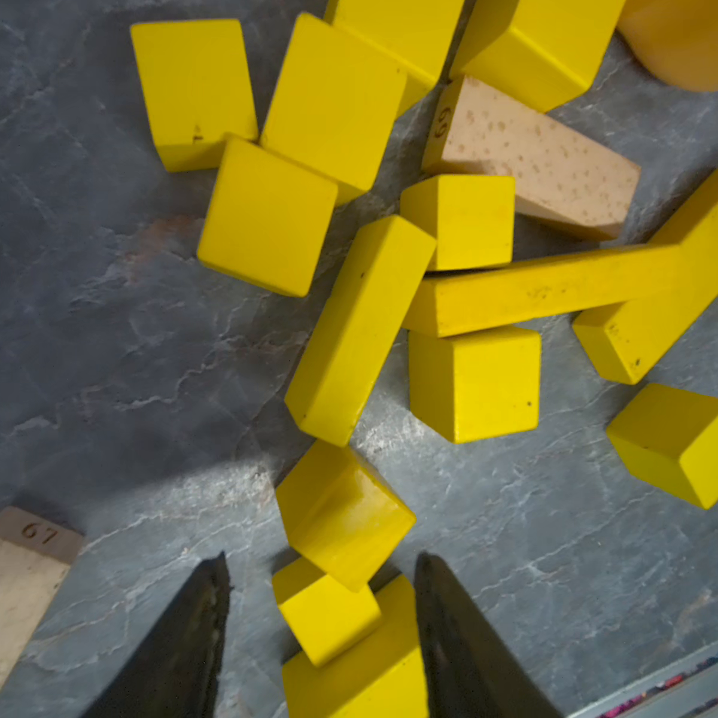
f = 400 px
1. how far is the hand from the small yellow block near <349, 519> at the finger tips
In cm, please. Format: JSON
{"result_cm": 2.6}
2. Is the yellow bar near <572, 282> to the gripper's left or to its right? Format: JSON
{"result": "right"}
3. Robot self-check: advance 10 centimetres in gripper direction; still short of the yellow bar near <572, 282>? Format: JSON
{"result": false}
4. In the wrist cam, what up/down offset separates the end effector's pointing axis from the yellow bar near <572, 282> in cm? Format: JSON Positive means up.
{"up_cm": 5.1}
